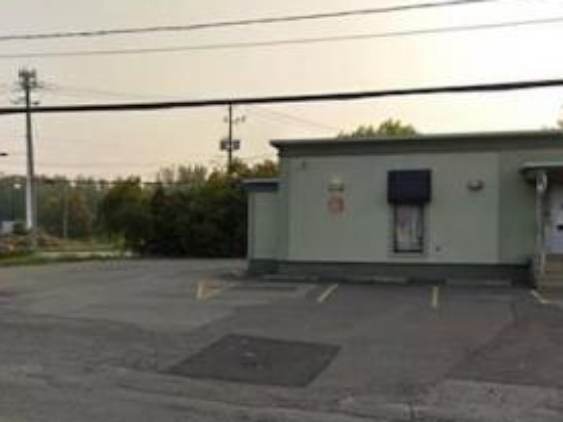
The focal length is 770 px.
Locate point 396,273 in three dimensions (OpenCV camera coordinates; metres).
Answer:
(3.22, 1.75, 20.94)

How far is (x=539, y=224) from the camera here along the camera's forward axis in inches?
756

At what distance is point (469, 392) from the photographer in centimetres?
775

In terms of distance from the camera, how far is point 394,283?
65.3ft

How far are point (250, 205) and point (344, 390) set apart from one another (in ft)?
53.0

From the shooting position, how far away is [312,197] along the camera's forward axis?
72.7ft

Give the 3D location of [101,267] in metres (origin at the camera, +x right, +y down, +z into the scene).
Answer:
(-6.32, 2.07, 28.49)

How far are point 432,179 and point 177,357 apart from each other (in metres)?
12.3

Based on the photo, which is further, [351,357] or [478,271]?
[478,271]

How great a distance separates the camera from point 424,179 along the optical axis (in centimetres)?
2061

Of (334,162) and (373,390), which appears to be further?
(334,162)

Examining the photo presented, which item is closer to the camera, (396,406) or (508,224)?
(396,406)

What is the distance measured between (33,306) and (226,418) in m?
8.99

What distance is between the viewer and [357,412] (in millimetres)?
7187

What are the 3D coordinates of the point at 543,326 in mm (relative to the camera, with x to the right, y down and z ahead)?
(4119, 1822, 11529)

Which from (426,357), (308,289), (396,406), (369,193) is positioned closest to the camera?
(396,406)

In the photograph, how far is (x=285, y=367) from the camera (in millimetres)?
9235

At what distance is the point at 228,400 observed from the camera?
786 centimetres

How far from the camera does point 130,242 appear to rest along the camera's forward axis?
39955 mm

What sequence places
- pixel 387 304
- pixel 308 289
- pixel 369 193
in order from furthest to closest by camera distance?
1. pixel 369 193
2. pixel 308 289
3. pixel 387 304

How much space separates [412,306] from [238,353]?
5455mm

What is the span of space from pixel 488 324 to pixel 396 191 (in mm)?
9227

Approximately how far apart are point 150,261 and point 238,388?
2505cm
